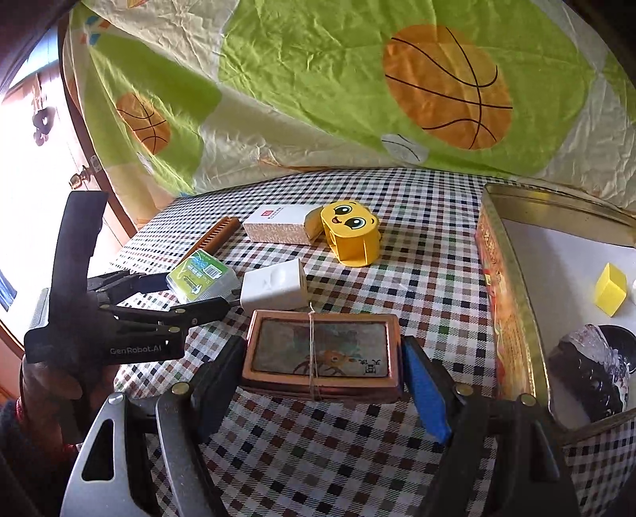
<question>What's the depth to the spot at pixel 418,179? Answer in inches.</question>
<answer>11.5 in</answer>
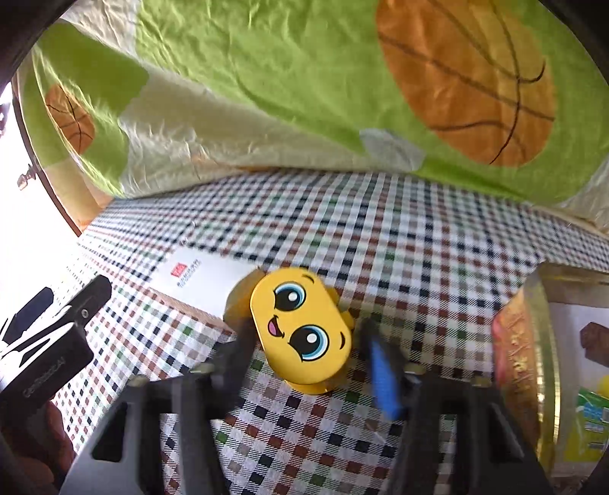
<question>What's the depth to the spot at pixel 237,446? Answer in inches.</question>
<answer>3.6 in</answer>
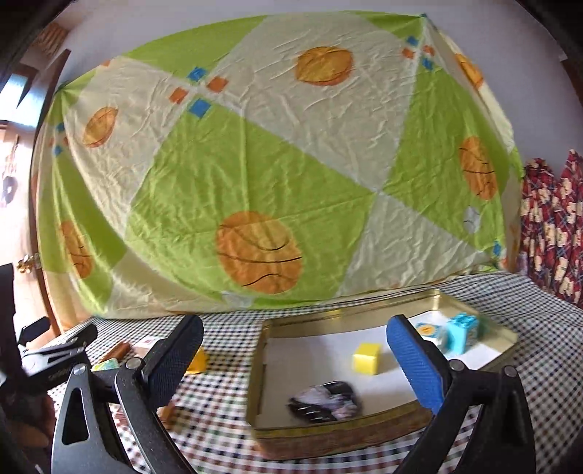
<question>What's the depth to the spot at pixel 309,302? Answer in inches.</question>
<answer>17.4 in</answer>
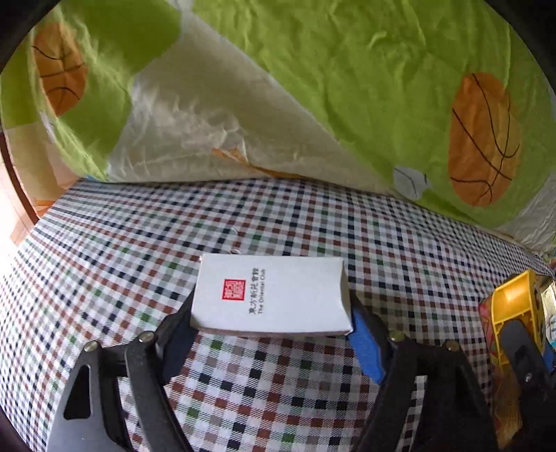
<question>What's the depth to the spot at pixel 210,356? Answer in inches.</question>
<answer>4.4 in</answer>
